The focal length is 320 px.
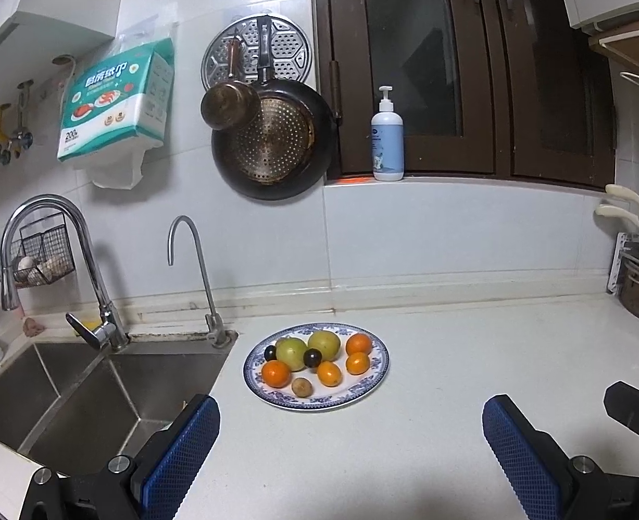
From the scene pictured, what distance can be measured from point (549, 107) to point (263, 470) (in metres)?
0.885

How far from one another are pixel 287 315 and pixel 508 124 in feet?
2.095

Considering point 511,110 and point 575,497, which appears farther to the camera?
point 511,110

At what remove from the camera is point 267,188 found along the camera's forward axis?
565 mm

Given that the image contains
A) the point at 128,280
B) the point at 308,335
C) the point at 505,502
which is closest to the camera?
the point at 505,502

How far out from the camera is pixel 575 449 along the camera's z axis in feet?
0.754

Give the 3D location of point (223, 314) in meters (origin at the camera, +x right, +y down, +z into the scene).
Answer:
(-0.207, 0.112, 0.661)

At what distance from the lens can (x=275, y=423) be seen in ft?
1.181

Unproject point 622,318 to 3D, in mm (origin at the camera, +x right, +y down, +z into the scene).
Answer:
(670, 101, 465)

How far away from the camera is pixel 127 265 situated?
2.164ft

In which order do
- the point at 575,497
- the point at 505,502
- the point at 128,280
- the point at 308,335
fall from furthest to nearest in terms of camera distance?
the point at 128,280
the point at 308,335
the point at 505,502
the point at 575,497

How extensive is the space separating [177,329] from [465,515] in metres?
0.631

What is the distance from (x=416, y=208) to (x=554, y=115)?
0.446m

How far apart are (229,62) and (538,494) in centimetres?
65.8

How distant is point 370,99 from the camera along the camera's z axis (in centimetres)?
59.1

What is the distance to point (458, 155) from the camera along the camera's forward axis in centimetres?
61.2

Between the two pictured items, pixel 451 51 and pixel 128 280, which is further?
pixel 128 280

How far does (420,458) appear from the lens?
0.282 meters

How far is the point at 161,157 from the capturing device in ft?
1.908

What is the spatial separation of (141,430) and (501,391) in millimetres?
754

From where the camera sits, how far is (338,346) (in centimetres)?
46.5

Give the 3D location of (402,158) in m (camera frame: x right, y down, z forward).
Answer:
(0.153, -0.196, 0.577)

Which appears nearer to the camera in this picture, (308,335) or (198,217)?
(308,335)
